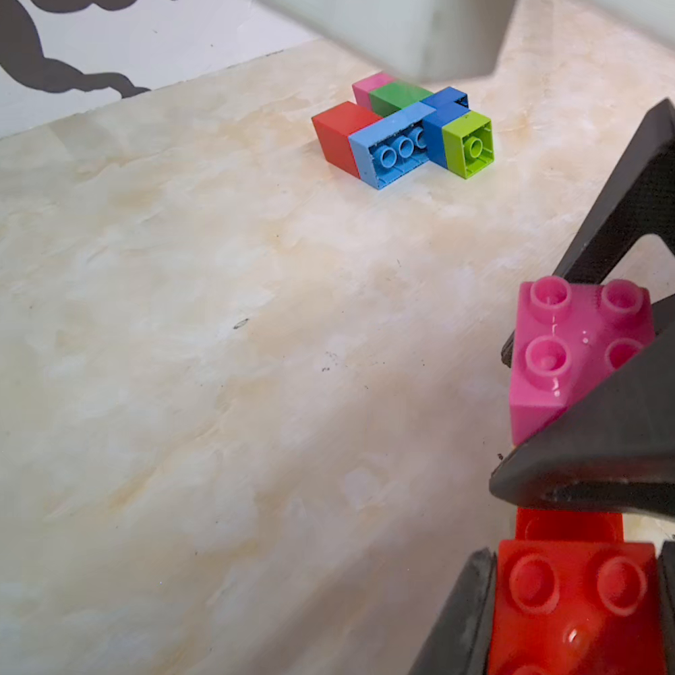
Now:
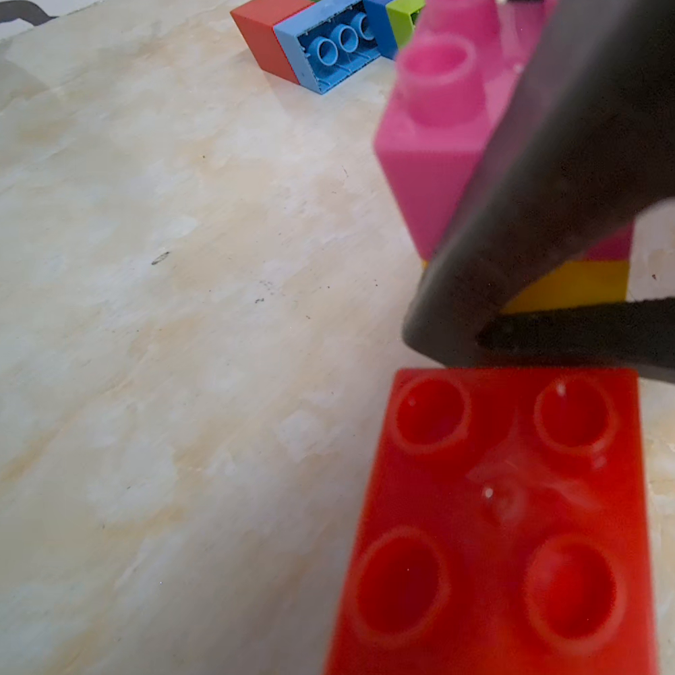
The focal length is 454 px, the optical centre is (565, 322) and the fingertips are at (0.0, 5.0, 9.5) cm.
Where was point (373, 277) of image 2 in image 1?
[421, 357]
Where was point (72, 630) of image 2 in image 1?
[172, 639]
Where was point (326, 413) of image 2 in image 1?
[381, 471]
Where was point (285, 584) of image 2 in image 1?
[347, 612]
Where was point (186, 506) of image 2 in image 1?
[265, 541]
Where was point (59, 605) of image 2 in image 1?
[160, 618]
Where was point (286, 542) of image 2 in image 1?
[348, 577]
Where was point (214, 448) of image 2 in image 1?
[288, 493]
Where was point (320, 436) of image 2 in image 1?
[376, 491]
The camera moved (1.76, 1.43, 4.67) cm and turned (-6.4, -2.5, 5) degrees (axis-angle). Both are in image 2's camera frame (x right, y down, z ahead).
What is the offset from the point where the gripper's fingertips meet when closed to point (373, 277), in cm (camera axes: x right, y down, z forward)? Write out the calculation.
Same point in image 1: (421, 357)
Lens distortion: small
With the camera's turn undone = (421, 357) rotated by (6.4, 2.5, -5) degrees = (444, 318)
Shift in x = 444 - 373 = 71 px
Pixels from centre = 444 - 565 = -121 px
Depth = (focal length * move right - pixels from centre * move ahead) / shift = (454 * 1.76 - (-121) * 4.67) / 71 = (799.04 - (-565.07)) / 71 = 1364.11 / 71 = 19.2 cm
Right of the camera = (x - centre x) * depth / focal length = (373 - 565) * 19.2 / 454 = -8.1 cm
Down from the camera = (y - centre y) * depth / focal length = (277 - 322) * 19.2 / 454 = -1.9 cm
From the fingertips = (right, down, depth) - fingertips = (-8.1, -1.9, 19.2) - (0.0, 5.0, 9.5) = (-8.1, -6.9, 9.7) cm
Would closing now pinch that exact spot? no
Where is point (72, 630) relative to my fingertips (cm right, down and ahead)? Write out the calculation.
Same point in image 1: (172, 639)
Lens distortion: small
With the camera's turn undone = (172, 639) rotated by (6.4, 2.5, -5) degrees = (254, 588)
Shift in x = 254 - 72 = 182 px
Pixels from centre = 254 - 565 = -311 px
Depth = (focal length * move right - pixels from centre * move ahead) / shift = (454 * 1.76 - (-311) * 4.67) / 182 = (799.04 - (-1452.37)) / 182 = 2251.41 / 182 = 12.4 cm
Right of the camera ≈ -13.5 cm
Down from the camera ≈ 7.9 cm
From the fingertips = (right, down, depth) - fingertips = (-13.5, 7.9, 12.4) - (0.0, 5.0, 9.5) = (-13.5, 2.9, 2.9) cm
Would closing now pinch that exact spot? no
